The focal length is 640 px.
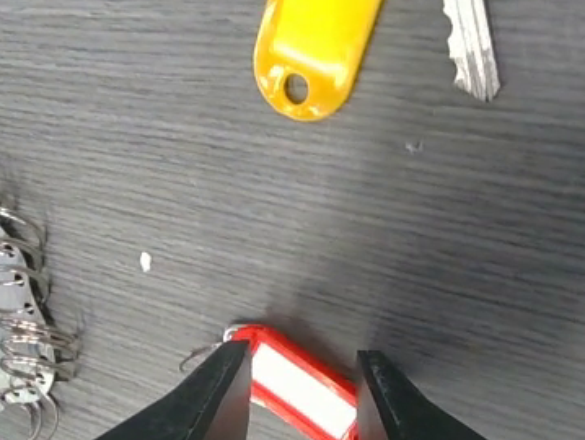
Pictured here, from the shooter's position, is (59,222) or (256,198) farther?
(59,222)

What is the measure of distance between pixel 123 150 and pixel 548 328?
0.109m

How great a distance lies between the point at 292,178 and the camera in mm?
142

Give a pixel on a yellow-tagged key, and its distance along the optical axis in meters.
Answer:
(321,0), 0.123 meters

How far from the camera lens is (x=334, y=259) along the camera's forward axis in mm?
144

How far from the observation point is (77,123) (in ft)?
0.554

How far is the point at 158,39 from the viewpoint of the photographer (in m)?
0.148

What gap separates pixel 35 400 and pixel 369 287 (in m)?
0.139

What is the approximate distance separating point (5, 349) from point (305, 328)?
0.117 metres

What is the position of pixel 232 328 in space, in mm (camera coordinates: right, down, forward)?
(-16, 28, 165)

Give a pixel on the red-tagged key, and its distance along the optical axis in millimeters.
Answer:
(303, 396), 154 millimeters

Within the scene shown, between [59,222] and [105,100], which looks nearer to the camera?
[105,100]

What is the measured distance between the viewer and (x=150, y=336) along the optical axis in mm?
181

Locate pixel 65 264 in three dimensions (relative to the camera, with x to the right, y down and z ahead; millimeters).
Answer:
(-67, 13, 189)

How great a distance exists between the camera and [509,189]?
4.72 inches

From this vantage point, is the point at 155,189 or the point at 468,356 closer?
the point at 468,356

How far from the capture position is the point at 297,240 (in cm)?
14.7

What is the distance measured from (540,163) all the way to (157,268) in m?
0.101

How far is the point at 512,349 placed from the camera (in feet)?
0.423
